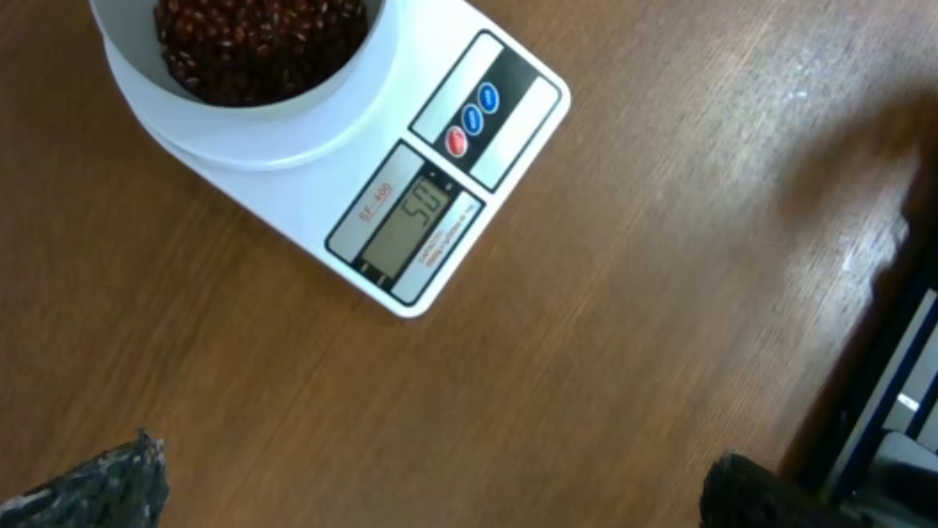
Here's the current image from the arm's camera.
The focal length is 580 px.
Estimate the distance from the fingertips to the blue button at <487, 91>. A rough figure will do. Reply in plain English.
Approximately 25 cm.
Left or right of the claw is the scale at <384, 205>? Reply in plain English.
Left, I think.
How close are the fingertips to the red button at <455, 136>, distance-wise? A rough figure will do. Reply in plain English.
My estimate: 23 cm.
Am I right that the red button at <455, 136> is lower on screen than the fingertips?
No.
